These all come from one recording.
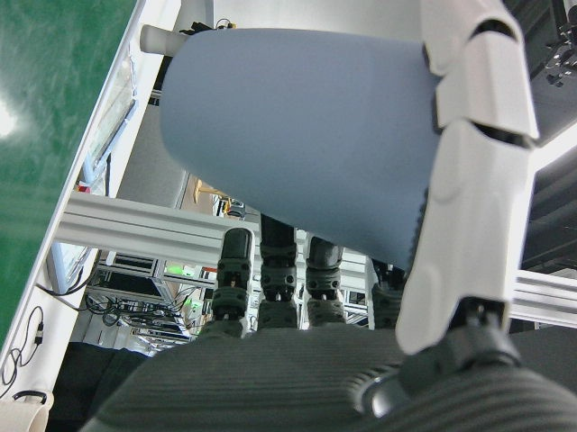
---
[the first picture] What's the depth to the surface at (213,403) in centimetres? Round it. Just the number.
9
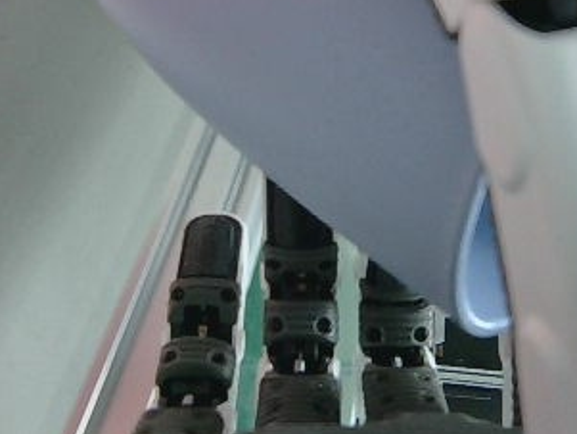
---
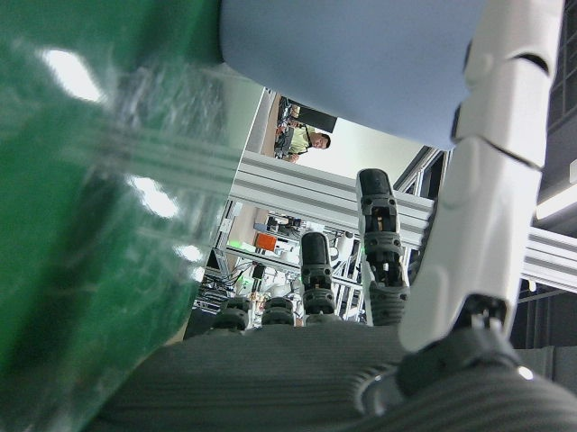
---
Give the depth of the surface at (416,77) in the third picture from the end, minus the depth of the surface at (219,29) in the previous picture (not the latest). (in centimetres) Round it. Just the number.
-3
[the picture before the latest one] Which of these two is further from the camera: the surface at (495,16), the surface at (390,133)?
surface at (390,133)
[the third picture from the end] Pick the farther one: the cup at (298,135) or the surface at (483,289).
cup at (298,135)
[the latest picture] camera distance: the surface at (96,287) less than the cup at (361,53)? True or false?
True
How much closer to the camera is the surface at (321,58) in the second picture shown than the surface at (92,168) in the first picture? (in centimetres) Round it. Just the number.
76
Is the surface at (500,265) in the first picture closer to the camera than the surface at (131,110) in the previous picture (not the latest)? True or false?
True
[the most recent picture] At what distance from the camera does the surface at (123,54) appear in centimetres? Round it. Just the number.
10
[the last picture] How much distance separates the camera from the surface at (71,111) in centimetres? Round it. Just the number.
9
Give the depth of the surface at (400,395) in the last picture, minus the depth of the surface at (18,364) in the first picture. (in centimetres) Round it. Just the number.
-75
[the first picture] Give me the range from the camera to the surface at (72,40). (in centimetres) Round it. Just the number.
27
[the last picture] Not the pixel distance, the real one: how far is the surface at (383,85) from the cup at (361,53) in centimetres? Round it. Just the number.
2
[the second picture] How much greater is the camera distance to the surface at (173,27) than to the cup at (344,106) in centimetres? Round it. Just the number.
3
